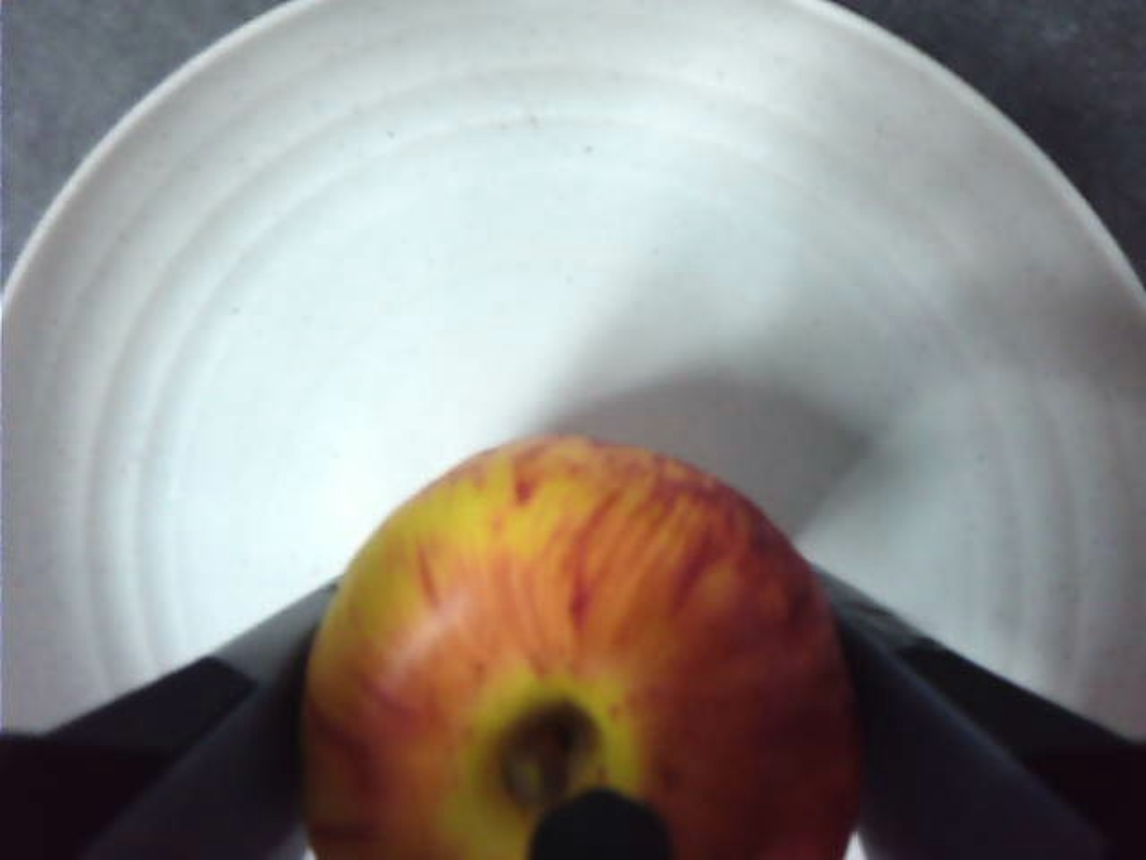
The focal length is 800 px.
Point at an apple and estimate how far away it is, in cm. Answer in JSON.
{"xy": [579, 617], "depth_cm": 8.1}
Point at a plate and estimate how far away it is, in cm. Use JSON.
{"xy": [400, 237], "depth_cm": 14.1}
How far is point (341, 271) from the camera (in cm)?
14.3
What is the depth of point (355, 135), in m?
0.132
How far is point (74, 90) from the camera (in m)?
0.156
